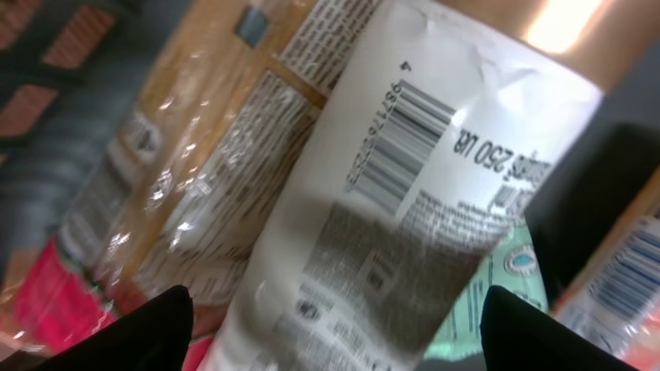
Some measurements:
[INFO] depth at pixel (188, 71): 3.7 inches
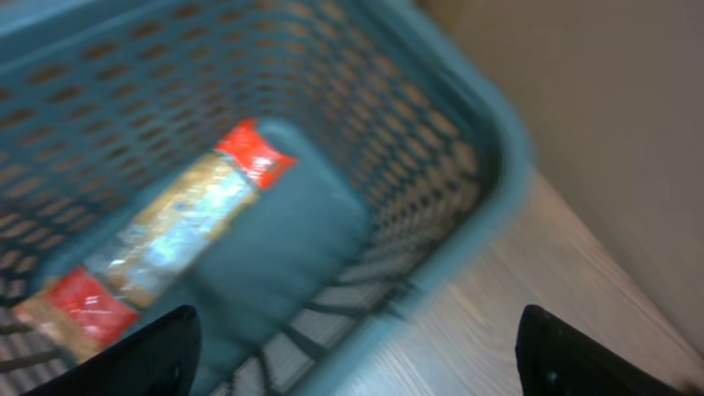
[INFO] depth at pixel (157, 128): 14.0 inches
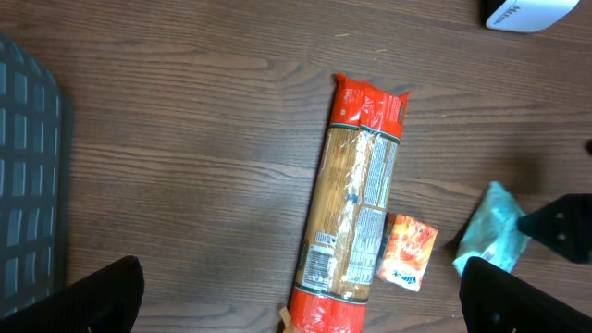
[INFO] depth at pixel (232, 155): 13.6 inches
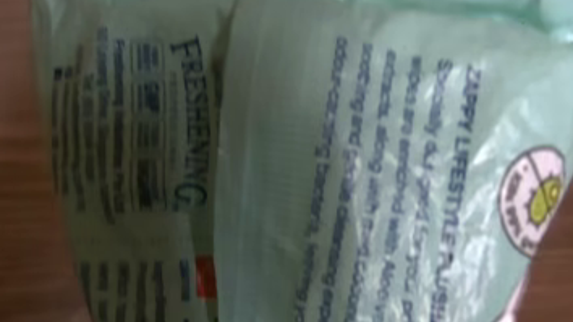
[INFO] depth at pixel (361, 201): 2.4 inches
